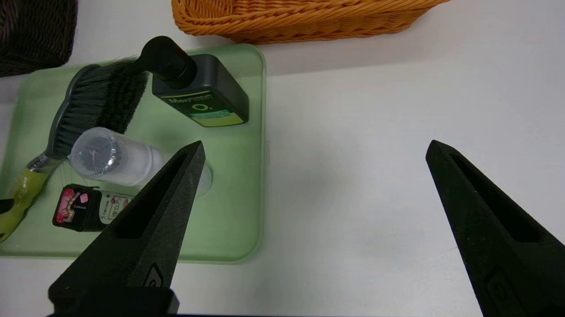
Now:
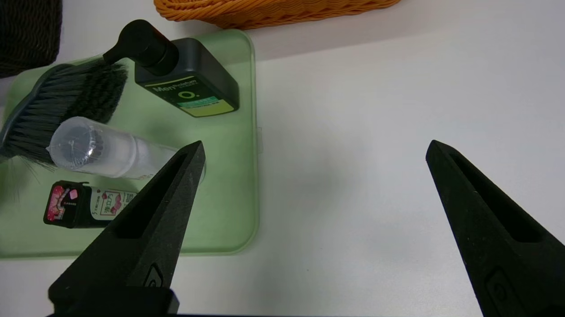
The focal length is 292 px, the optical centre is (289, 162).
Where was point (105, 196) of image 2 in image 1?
[113, 201]
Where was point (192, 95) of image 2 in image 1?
[205, 108]
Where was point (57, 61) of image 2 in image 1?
[70, 62]
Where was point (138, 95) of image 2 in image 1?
[152, 103]
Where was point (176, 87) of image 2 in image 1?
[191, 100]
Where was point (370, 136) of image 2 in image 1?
[375, 155]
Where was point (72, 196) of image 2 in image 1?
[82, 200]
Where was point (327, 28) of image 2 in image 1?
[338, 49]
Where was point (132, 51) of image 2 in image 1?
[154, 66]
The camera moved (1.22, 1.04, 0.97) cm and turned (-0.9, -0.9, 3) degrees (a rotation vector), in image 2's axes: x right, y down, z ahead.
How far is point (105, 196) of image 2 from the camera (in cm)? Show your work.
In image 1: (113, 201)
Lens distortion: small
With the camera's turn undone = (113, 201) rotated by (0.9, 0.9, -3) degrees = (122, 205)
Shift in x = 122 - 105 = 17 px
Pixels from centre = 122 - 289 = -167 px
Depth = (focal length * move right - pixels from centre * move ahead) / shift = (292 * 1.22 - (-167) * 0.97) / 17 = (356.24 - (-161.99)) / 17 = 518.23 / 17 = 30.5 cm
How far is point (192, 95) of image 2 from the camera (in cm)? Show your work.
In image 1: (205, 108)
Lens distortion: small
With the camera's turn undone = (205, 108) rotated by (0.9, 0.9, -3) degrees = (207, 108)
Shift in x = 207 - 192 = 15 px
Pixels from centre = 207 - 289 = -82 px
Depth = (focal length * move right - pixels from centre * move ahead) / shift = (292 * 1.22 - (-82) * 0.97) / 15 = (356.24 - (-79.54)) / 15 = 435.78 / 15 = 29.1 cm
